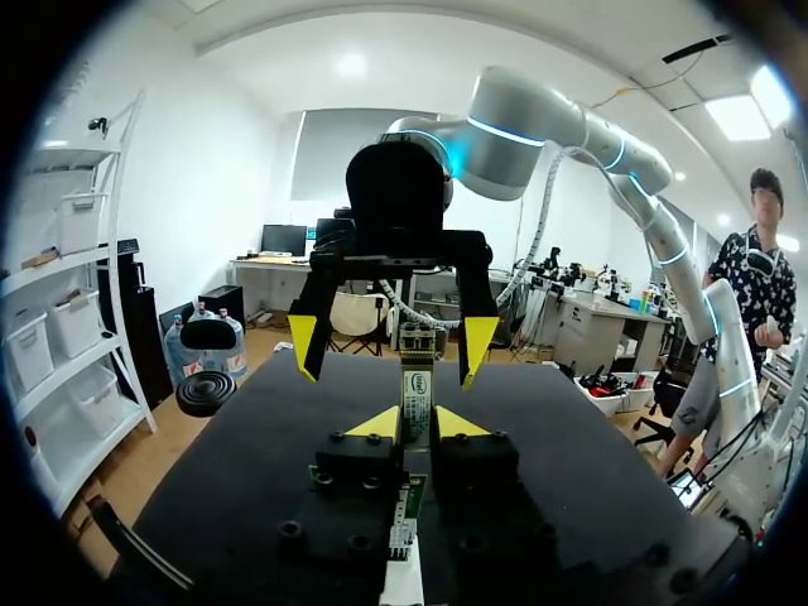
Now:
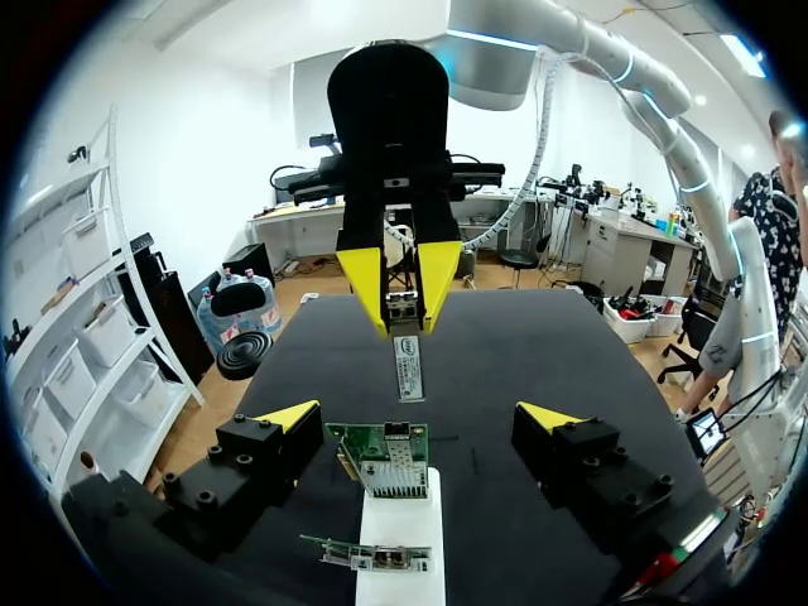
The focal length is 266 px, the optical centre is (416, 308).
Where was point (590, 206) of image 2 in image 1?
[565, 288]
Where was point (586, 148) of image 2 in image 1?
[566, 231]
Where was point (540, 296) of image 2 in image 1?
[519, 369]
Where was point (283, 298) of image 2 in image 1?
[251, 347]
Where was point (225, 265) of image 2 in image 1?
[200, 299]
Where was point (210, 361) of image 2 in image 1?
[169, 391]
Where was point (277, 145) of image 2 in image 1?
[272, 192]
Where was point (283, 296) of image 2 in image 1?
[251, 345]
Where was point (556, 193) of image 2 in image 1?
[532, 276]
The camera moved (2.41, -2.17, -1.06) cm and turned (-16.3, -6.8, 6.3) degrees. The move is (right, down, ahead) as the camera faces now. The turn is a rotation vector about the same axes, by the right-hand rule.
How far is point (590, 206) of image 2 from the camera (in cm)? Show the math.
In image 1: (565, 288)
Lens distortion: too large to triangulate
Depth ~ 159.0 cm
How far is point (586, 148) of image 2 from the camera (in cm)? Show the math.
In image 1: (566, 231)
Lens distortion: too large to triangulate
Depth ~ 209.7 cm
